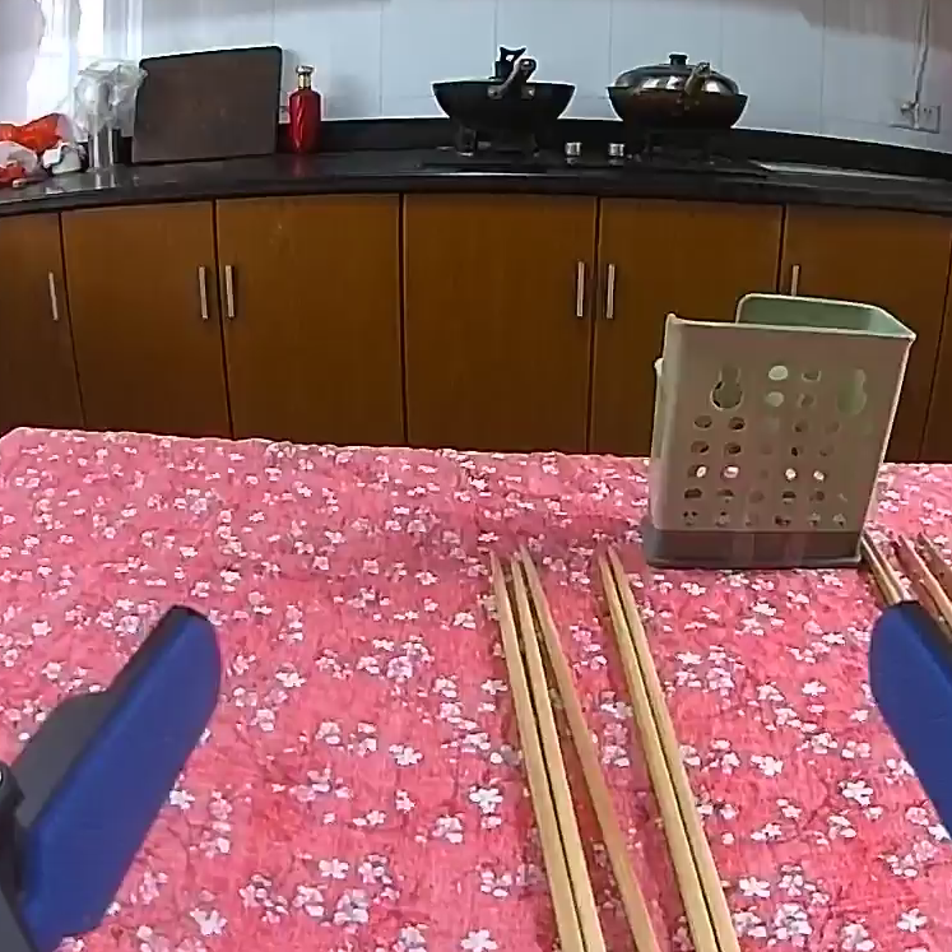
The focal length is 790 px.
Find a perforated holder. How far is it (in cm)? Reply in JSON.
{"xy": [775, 408], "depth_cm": 39.2}
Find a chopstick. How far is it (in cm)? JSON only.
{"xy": [562, 672], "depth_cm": 33.4}
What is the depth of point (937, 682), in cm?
8.9
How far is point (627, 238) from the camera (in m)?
1.488
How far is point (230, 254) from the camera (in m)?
1.445
